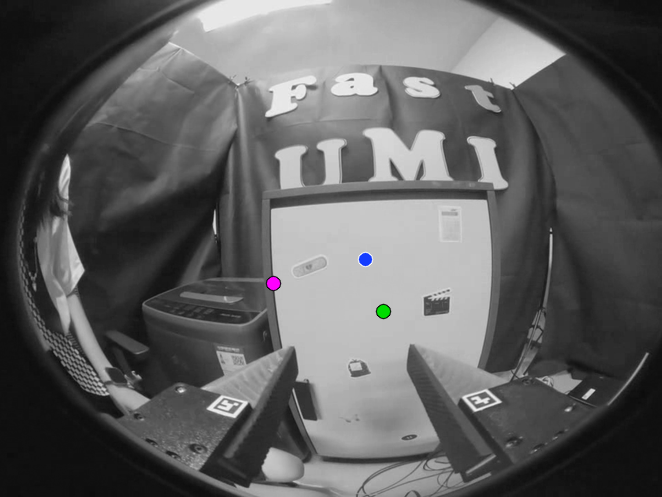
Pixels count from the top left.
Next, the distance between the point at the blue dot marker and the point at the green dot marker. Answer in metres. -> 0.086
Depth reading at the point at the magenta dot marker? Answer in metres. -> 0.320
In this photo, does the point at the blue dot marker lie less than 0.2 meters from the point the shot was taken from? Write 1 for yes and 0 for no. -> 0
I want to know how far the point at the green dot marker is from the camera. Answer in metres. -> 0.292
